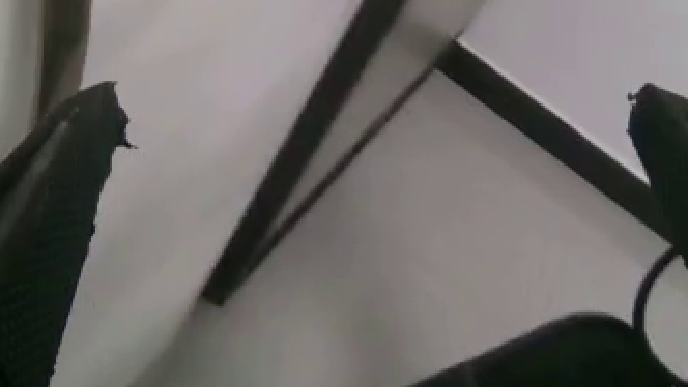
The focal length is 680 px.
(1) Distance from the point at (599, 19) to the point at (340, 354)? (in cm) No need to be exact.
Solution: About 60 cm
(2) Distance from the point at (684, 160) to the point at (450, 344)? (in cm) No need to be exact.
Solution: About 82 cm
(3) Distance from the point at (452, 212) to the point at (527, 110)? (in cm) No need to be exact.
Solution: About 22 cm
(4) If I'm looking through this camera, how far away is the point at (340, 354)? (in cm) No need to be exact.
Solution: About 82 cm
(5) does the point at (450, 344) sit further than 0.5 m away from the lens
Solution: Yes
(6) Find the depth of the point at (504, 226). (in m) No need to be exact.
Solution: About 1.06 m
